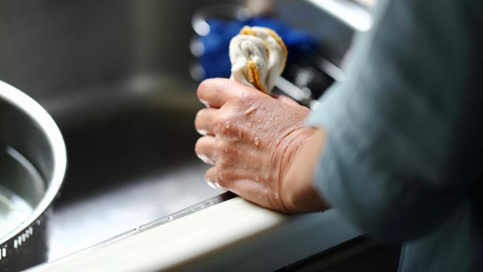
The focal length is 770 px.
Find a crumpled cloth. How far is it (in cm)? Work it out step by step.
Position in the image: (257, 57)
Edge pixels: (254, 27), (261, 90)
Span in the image = sqrt((261 - 254)^2 + (90 - 27)^2) = 63 px
True span: about 6.0 cm
Depth = focal length * true span / span in the image = 770 * 6.0 / 63 = 73.3 cm
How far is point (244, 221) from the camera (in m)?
0.64
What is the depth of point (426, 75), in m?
0.48
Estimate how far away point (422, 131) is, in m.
0.49
